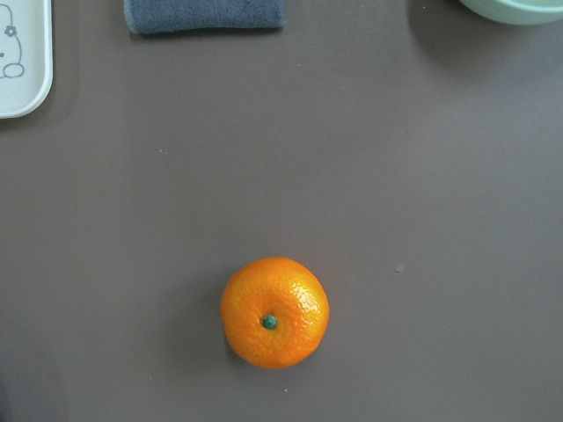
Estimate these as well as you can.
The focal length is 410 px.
- I'm trying to figure out if pixel [25, 21] or the orange at pixel [274, 312] is closer to the camera. Which? Answer in a sentence.
- Pretty sure it's the orange at pixel [274, 312].
- depth of pixel [206, 23]
Measure in millimetres. Tell me briefly.
- Roughly 312 millimetres from the viewpoint.
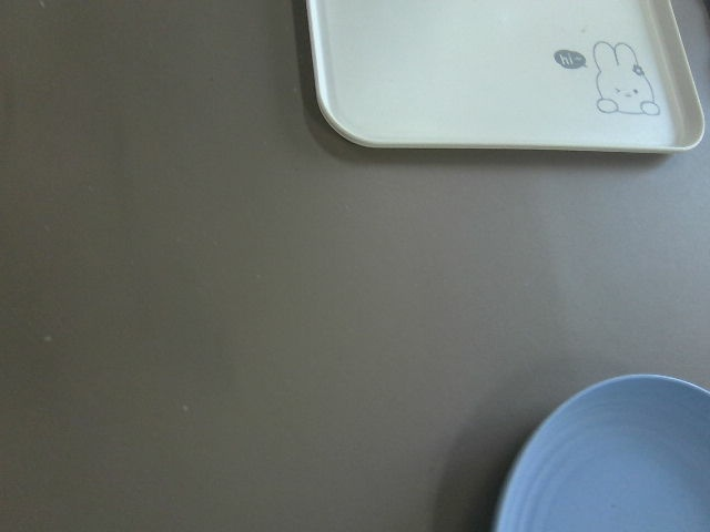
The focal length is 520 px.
- I'm trying to figure out if the plate at pixel [620, 466] or pixel [28, 461] is closer to the camera. Which? Answer in a sentence.
- Pretty sure it's pixel [28, 461].
- depth of pixel [642, 395]
Measure in millimetres. Tell me briefly.
- Roughly 303 millimetres from the viewpoint.
